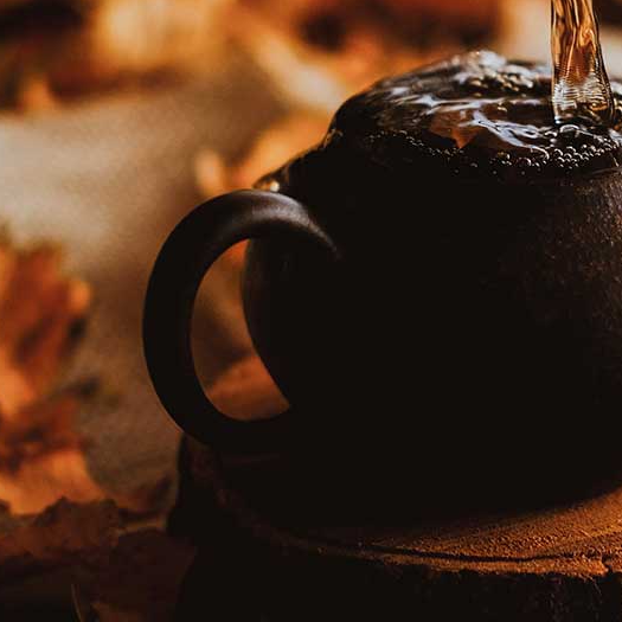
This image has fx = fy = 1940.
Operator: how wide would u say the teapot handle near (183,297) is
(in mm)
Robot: 33
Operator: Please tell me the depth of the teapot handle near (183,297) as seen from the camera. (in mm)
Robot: 330
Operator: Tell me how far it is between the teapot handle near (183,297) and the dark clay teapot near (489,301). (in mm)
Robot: 52
